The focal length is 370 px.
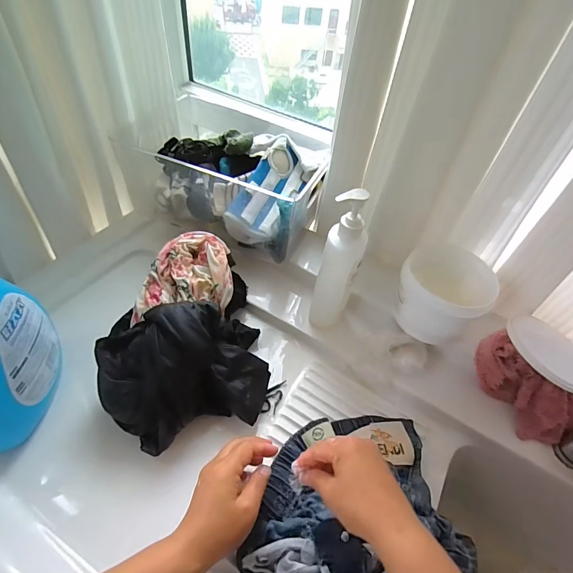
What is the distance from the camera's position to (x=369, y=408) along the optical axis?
54.2 cm

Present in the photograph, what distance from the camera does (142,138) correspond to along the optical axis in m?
0.72

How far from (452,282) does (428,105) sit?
0.889ft

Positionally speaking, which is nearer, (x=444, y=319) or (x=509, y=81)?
(x=509, y=81)

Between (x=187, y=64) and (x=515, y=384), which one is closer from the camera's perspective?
(x=515, y=384)

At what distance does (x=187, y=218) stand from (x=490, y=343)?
0.52 m

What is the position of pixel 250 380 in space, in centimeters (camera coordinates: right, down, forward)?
(-4.9, 13.1, 51.7)

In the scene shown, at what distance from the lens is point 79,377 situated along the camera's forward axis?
0.53 meters

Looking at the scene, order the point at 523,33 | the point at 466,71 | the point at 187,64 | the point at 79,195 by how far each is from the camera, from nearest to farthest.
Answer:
the point at 523,33, the point at 466,71, the point at 79,195, the point at 187,64

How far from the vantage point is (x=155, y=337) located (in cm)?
43.3

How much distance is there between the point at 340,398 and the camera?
1.786 ft

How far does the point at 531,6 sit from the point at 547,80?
0.07 m

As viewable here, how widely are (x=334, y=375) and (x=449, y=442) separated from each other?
18.1 centimetres

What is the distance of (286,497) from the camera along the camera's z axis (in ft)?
1.44

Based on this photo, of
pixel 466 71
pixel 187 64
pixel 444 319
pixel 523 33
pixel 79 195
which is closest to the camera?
pixel 523 33

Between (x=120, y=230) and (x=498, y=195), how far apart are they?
677 mm

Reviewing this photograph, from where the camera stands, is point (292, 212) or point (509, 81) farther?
point (292, 212)

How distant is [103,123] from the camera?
598 mm

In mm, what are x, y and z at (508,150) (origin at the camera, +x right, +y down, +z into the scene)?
(262, -160, 440)

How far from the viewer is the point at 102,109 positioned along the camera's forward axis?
0.58m

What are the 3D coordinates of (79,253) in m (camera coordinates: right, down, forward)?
(-0.369, -0.059, 0.663)

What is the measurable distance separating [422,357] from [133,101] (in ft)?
2.15

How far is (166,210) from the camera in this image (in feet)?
2.17
